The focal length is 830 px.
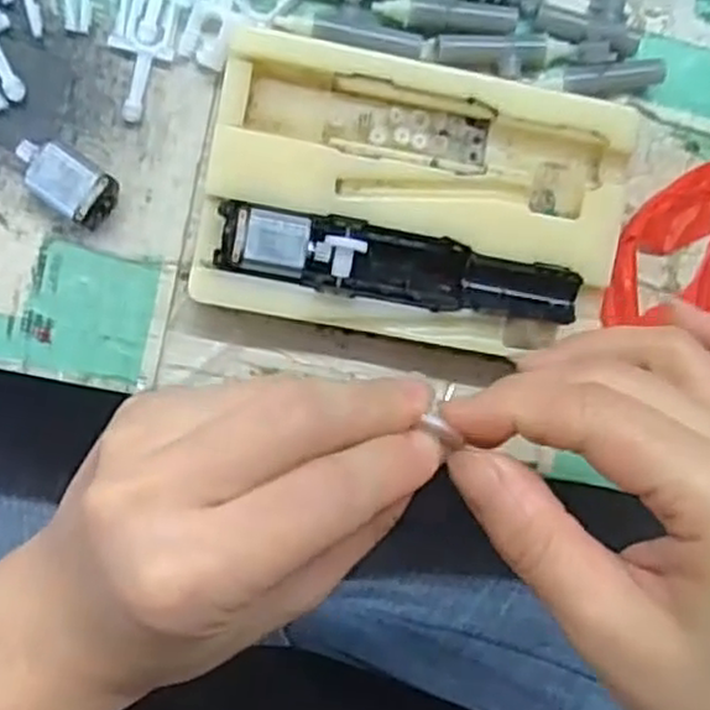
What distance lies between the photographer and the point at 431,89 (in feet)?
0.886

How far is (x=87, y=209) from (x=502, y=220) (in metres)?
0.135

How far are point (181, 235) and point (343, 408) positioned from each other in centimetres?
12.2

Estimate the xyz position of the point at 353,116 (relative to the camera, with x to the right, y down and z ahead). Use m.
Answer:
(-0.001, -0.078, 0.271)

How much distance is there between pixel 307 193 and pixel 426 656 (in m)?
0.254

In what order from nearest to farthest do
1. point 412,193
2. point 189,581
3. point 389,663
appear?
point 189,581
point 412,193
point 389,663

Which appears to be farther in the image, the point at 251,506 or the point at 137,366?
the point at 137,366

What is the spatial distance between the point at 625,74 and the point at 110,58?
175mm

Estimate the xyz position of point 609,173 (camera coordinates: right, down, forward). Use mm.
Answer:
(87, -62, 284)

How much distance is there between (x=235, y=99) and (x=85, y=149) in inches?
2.12

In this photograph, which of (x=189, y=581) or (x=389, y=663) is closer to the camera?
(x=189, y=581)

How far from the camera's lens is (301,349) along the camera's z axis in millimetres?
291

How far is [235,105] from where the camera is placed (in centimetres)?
26.7

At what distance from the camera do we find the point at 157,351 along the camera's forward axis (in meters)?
0.285

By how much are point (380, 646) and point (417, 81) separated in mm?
271

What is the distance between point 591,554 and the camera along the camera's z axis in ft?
0.635

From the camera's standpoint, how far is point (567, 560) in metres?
0.192

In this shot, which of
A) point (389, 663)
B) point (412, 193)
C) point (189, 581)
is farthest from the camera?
point (389, 663)

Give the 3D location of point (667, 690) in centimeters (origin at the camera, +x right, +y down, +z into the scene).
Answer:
(6.9, 7.4, 18.5)

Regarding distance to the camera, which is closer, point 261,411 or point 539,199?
point 261,411

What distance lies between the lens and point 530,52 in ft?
0.922

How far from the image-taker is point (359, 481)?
0.184 m

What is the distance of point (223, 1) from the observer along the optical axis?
270 millimetres
